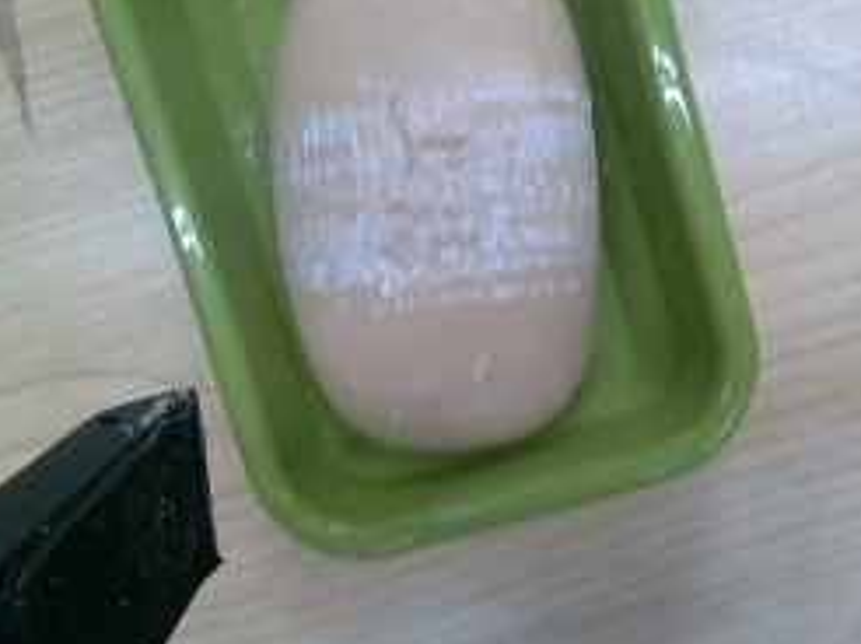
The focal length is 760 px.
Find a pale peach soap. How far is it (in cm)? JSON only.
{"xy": [435, 215], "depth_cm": 12.5}
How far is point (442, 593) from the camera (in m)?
0.17
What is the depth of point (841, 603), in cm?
16.8
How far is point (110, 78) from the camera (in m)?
0.16
